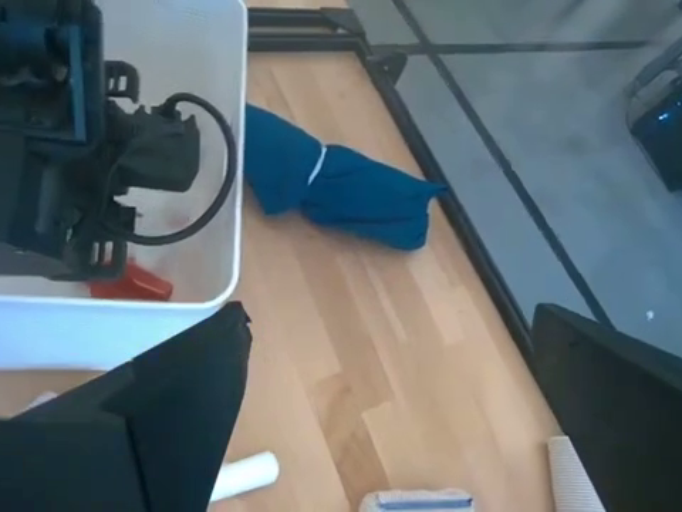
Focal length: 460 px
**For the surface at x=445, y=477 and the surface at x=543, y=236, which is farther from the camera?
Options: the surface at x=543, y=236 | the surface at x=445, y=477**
the surface at x=543, y=236

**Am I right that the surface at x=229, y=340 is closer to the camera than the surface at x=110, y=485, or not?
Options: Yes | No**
No

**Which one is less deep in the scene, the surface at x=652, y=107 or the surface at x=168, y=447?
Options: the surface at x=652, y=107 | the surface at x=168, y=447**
the surface at x=168, y=447

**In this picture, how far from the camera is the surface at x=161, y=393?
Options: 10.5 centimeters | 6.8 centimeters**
6.8 centimeters

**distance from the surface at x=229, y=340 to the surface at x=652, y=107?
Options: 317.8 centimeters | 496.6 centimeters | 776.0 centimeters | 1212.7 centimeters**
317.8 centimeters

